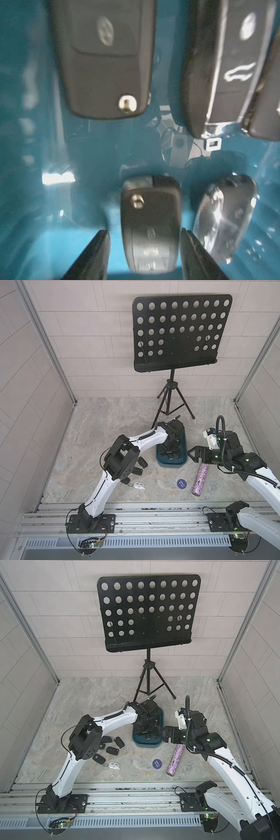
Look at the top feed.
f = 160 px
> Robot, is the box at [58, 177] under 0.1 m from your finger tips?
Yes
